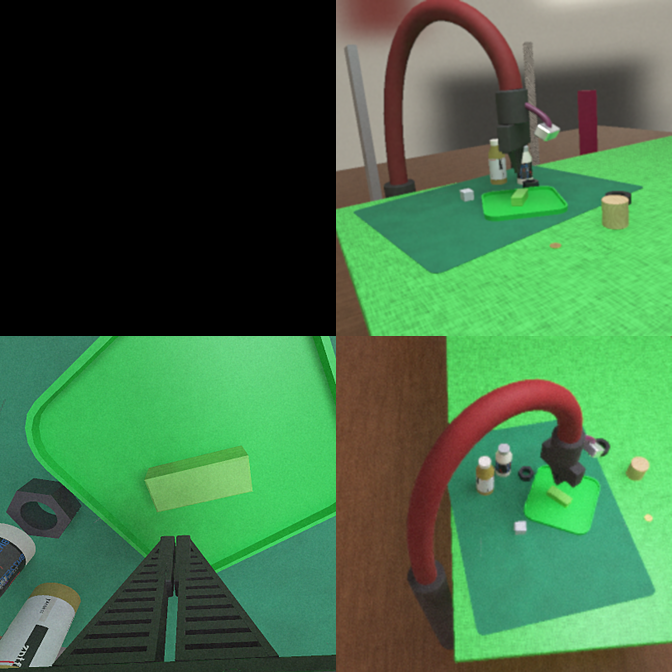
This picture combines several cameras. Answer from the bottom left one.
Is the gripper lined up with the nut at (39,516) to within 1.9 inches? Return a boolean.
False
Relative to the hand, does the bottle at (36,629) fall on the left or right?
Left
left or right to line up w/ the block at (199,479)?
Right
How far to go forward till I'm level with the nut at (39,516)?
Around 6.2 centimetres
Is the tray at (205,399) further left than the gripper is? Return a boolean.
False
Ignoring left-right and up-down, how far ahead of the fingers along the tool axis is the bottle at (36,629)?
Around 2.3 centimetres
